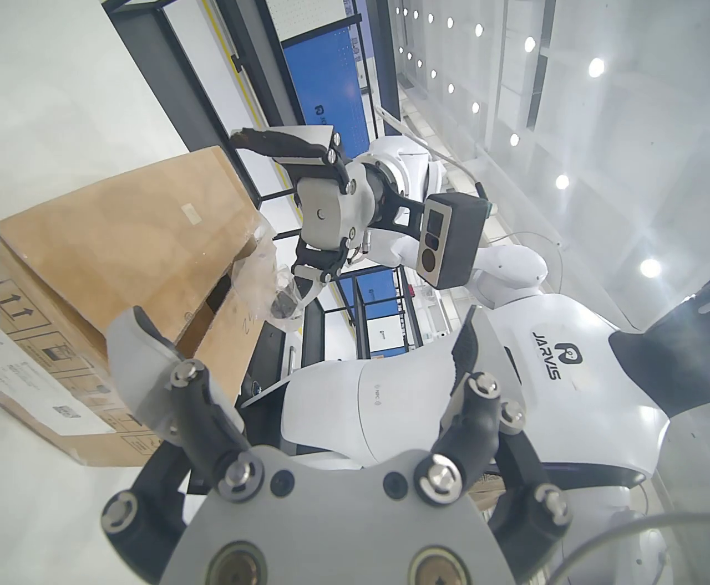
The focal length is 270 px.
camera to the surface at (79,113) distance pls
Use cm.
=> Looks like 32.0 cm.
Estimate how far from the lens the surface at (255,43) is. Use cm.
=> The surface at (255,43) sits about 65.3 cm away.
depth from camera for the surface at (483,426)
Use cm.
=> Around 6.9 cm.
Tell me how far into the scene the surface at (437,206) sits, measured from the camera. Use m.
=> About 0.183 m from the camera.
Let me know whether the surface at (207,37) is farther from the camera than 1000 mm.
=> yes
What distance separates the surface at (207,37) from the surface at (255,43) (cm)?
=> I'd say 197.8 cm.
